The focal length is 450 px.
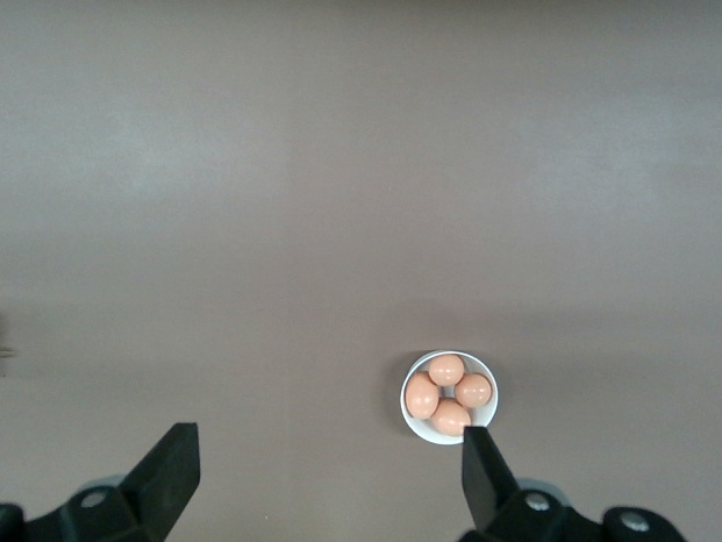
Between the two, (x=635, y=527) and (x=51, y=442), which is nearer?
(x=635, y=527)

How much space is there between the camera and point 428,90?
540mm

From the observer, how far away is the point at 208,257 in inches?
22.11

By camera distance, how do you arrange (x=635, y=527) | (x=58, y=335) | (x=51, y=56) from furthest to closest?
1. (x=58, y=335)
2. (x=51, y=56)
3. (x=635, y=527)

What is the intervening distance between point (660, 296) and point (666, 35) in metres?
0.320

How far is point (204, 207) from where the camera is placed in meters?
0.554

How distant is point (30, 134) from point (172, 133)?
171 millimetres

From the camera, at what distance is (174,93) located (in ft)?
1.758

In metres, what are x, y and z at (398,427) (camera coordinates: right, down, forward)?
(0.049, 0.207, 0.594)

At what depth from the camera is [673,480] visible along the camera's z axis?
0.608 meters

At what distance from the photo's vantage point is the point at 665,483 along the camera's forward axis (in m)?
0.608

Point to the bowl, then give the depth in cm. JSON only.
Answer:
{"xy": [420, 429], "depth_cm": 55.0}

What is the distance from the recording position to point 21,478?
59.4cm

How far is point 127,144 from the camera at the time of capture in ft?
1.781

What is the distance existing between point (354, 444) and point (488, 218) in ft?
1.127

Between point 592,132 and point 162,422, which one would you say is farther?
point 162,422

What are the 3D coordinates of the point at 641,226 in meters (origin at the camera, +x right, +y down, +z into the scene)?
(0.356, -0.057, 0.565)

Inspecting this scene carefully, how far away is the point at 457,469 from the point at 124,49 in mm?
673
